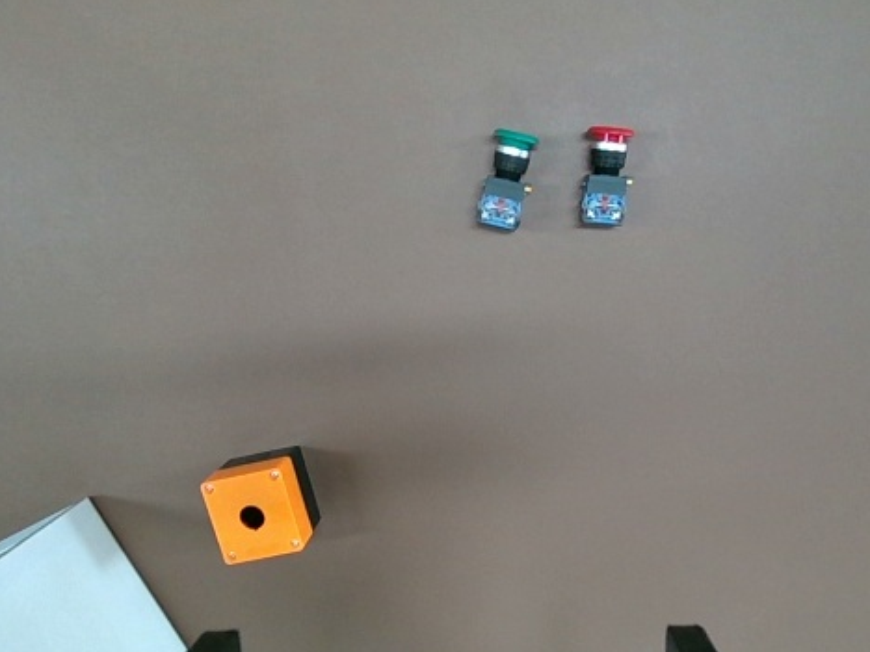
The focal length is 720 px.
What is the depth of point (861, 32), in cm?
58.4
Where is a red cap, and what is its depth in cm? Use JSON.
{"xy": [603, 132], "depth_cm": 58.1}
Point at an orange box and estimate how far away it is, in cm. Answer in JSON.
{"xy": [261, 500], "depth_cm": 61.4}
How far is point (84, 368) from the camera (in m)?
0.655
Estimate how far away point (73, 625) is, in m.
0.587
